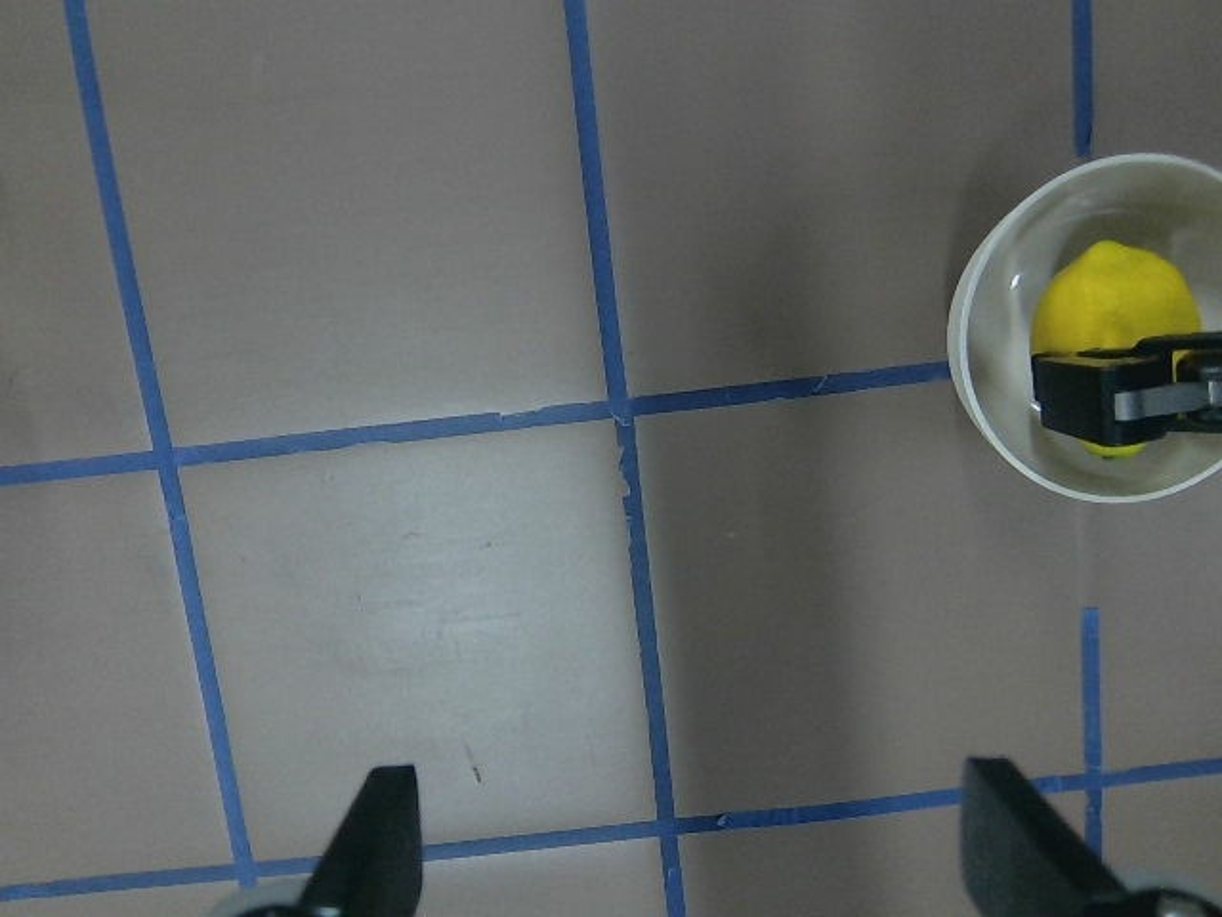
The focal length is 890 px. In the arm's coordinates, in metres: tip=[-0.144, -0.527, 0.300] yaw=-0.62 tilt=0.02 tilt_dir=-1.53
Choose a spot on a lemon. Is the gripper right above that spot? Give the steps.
Lemon: at (1117, 295)
Spot straight below the gripper: (636, 495)
Offset right in the picture: about 0.211 m
Offset up in the picture: about 0.095 m
Picture right, in the arm's axes = (cos(yaw), sin(yaw)) = (cos(-0.62), sin(-0.62)) = (0.814, -0.581)
Picture up, in the arm's axes = (-sin(yaw), cos(yaw)) = (0.581, 0.814)
Move = offset right * picture right + offset up * picture up = 0.211 * (0.814, -0.581) + 0.095 * (0.581, 0.814) = (0.227, -0.045) m
New position = tip + move = (-0.144, -0.527) + (0.227, -0.045) = (0.083, -0.572) m
Length of the move = sqrt(0.227^2 + (-0.045)^2) = 0.231 m
Lined up (within 0.02 m)? 0.231 >= 0.02, so no
